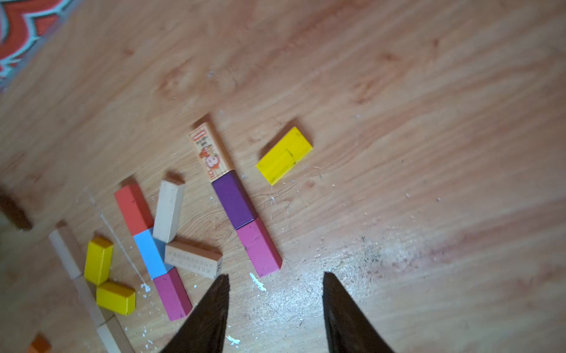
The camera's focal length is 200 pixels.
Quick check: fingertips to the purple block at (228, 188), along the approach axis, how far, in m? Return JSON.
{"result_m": 0.138}
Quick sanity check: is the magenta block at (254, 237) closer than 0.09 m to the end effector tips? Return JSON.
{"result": false}
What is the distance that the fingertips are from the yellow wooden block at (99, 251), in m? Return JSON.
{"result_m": 0.332}
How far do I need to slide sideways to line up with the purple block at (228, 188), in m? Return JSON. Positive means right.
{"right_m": -0.059}
